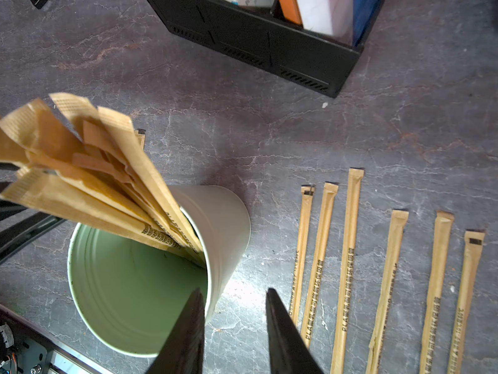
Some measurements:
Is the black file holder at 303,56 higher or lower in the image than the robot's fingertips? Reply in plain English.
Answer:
In the image, the black file holder at 303,56 appears higher than the robot's fingertips.
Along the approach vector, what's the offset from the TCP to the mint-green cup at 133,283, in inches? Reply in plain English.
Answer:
In the gripper's forward direction, the gap from the tips to the mint-green cup at 133,283 measures 2.6 inches.
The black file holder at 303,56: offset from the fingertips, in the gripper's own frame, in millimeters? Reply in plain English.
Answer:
In the end effector's own frame, reaching the black file holder at 303,56 takes a move of 65 millimeters to the right, 100 millimeters up and 179 millimeters forward.
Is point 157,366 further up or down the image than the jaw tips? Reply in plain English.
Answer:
In the image, point 157,366 appears further down.
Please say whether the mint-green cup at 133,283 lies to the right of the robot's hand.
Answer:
no
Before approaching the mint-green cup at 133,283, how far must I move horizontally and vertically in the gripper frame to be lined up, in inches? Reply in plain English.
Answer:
In the gripper frame, pointing the fingers straight at the mint-green cup at 133,283 calls for a shift of 3.7 inches to the left and 2.7 inches down.
